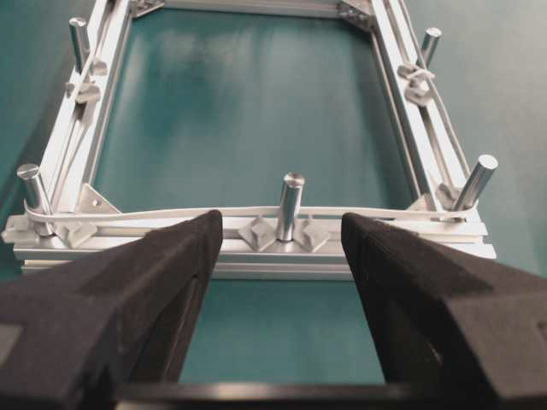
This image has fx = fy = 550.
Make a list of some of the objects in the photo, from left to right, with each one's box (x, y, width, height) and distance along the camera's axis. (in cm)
aluminum frame: [7, 0, 489, 280], 40.9 cm
metal rod: [17, 164, 36, 72], 31.1 cm
white elastic band: [26, 205, 448, 18], 35.5 cm
metal rod: [69, 17, 22, 56], 39.2 cm
white elastic band: [69, 46, 28, 58], 42.4 cm
metal rod: [276, 173, 29, 69], 30.9 cm
metal rod: [421, 27, 21, 39], 42.2 cm
metal rod: [453, 155, 45, 56], 33.2 cm

